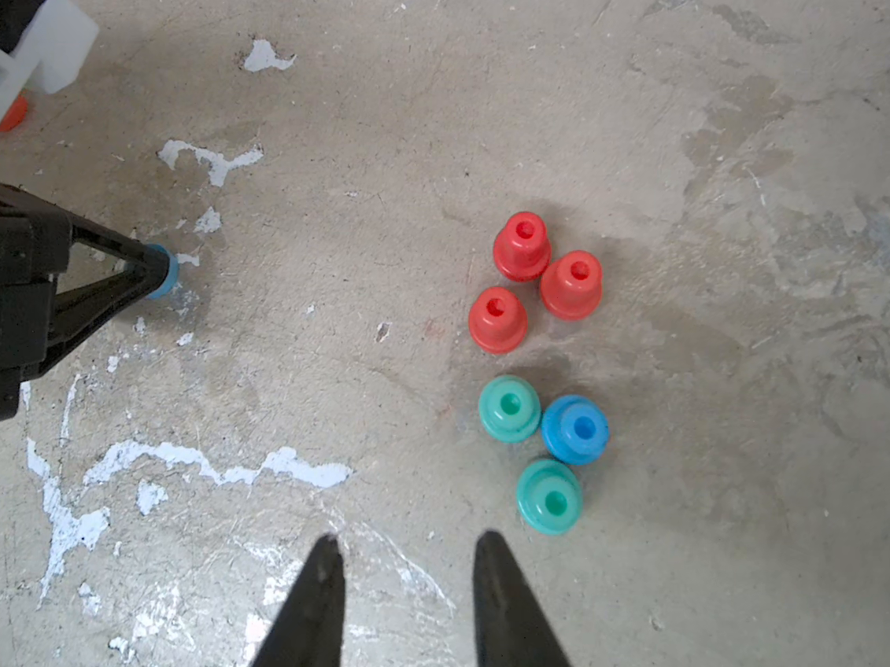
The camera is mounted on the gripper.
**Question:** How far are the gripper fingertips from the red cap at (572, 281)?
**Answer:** 14.2 centimetres

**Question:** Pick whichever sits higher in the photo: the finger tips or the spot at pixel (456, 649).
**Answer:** the finger tips

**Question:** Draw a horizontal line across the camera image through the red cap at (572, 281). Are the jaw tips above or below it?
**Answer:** below

